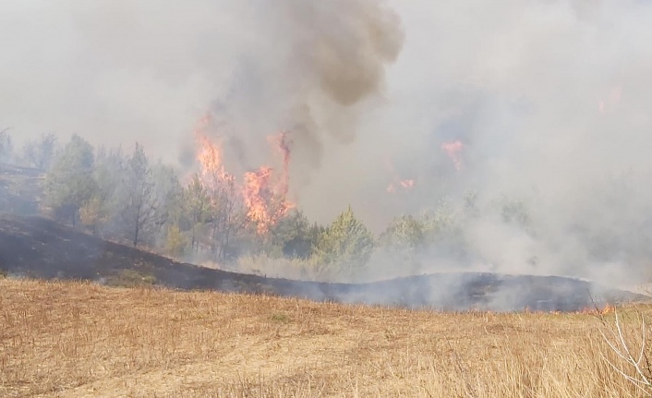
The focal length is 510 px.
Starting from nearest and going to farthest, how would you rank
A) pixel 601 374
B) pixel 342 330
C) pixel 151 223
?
pixel 601 374, pixel 342 330, pixel 151 223

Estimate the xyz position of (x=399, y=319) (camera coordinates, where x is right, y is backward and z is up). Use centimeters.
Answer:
(301, -2083, -492)

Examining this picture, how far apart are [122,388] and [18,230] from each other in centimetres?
4183

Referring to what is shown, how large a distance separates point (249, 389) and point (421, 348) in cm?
596

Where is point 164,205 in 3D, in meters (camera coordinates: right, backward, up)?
(-22.29, -70.31, -0.89)

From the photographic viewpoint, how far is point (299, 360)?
13680 millimetres

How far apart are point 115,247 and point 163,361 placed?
38.5 meters

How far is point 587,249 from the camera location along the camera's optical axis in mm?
69938

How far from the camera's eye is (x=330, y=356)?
14031 mm

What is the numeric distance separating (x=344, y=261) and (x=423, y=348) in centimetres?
4993

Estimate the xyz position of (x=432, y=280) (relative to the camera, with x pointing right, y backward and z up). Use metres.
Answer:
(10.65, -50.75, -8.11)

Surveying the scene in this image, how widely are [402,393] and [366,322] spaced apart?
33.8 feet

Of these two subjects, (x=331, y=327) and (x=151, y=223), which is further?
(x=151, y=223)

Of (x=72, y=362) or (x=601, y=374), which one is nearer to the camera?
(x=601, y=374)

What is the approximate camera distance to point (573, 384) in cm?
586

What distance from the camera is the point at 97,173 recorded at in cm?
5938

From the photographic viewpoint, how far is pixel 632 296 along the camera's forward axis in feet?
112

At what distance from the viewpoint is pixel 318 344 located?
1560cm

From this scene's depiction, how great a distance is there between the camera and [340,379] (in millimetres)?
11070

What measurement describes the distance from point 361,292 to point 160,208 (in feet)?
120

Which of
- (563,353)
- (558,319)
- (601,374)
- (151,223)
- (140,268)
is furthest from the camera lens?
(151,223)

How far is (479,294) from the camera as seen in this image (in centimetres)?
4238

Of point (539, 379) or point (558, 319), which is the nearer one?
point (539, 379)
